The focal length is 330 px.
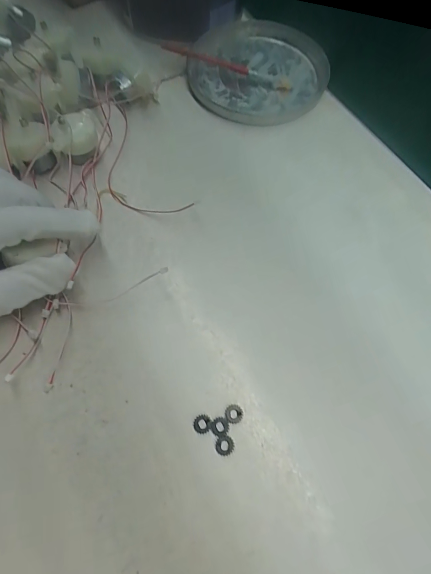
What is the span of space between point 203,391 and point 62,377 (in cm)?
8.5

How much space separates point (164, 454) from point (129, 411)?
32 millimetres

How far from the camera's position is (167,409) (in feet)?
0.64

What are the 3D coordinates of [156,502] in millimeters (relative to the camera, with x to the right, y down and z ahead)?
(-31, 116, 175)

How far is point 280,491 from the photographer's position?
17.9 cm

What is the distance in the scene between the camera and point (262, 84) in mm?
319

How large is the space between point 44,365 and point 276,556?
166mm

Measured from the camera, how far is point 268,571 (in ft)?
0.54

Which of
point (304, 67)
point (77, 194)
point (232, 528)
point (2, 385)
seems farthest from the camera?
point (304, 67)

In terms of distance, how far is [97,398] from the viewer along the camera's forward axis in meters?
0.19

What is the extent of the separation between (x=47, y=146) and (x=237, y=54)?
22.6 cm

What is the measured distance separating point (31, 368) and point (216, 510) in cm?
13.4

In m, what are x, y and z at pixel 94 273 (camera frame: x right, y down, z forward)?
(-0.085, -0.009, 0.229)

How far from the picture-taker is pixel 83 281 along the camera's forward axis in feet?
0.74

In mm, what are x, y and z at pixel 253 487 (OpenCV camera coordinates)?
(21, 111, 180)

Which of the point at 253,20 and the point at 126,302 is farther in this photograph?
the point at 253,20

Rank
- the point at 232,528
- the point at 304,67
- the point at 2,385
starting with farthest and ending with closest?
the point at 304,67 > the point at 2,385 > the point at 232,528

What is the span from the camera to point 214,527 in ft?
0.57

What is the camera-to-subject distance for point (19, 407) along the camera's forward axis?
0.19 metres

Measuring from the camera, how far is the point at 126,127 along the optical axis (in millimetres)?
278

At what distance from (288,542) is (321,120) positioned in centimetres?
31.1

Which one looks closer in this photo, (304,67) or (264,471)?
(264,471)

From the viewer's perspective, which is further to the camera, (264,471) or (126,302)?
(126,302)
